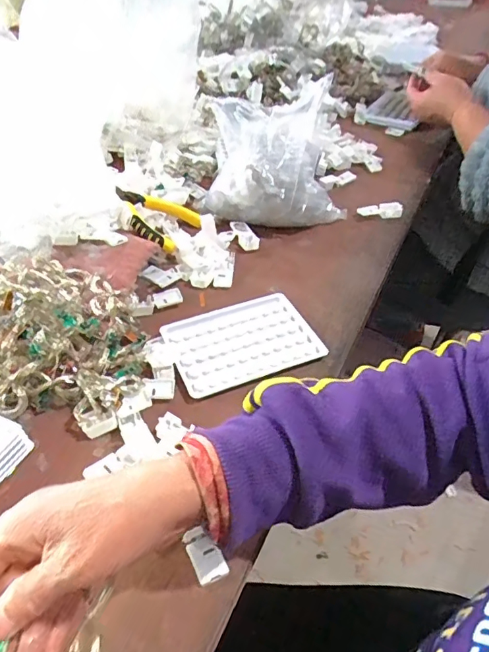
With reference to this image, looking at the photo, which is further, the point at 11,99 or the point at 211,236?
the point at 11,99

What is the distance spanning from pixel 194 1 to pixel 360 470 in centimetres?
83.9

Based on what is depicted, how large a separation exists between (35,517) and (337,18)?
3.897 feet

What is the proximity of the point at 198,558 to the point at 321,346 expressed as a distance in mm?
215

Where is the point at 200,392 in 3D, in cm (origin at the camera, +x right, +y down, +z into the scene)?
(-3.7, 5.6, 41.8)

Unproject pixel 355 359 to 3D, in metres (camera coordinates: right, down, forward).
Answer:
(0.226, 0.068, 1.014)

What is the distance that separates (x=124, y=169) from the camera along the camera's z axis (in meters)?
0.731

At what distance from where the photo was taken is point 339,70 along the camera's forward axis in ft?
3.299

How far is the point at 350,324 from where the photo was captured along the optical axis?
0.486 metres

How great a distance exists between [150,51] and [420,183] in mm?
479

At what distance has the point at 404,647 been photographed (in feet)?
1.599

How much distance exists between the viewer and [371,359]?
1010 mm

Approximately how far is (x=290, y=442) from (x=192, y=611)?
0.395ft

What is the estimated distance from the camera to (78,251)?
0.497 metres

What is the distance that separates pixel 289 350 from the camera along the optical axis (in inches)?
17.85

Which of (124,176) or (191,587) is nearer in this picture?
(191,587)

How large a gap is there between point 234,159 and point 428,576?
2.977ft

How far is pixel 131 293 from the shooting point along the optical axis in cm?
49.2

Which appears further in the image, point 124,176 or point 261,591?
point 124,176

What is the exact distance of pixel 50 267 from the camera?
46.6cm

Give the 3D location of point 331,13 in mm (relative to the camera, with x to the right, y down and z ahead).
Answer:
(194, -701, 1117)

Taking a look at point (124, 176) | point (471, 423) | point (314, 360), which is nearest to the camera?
point (471, 423)

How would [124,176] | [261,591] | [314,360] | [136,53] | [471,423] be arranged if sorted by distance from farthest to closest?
[136,53]
[124,176]
[261,591]
[314,360]
[471,423]
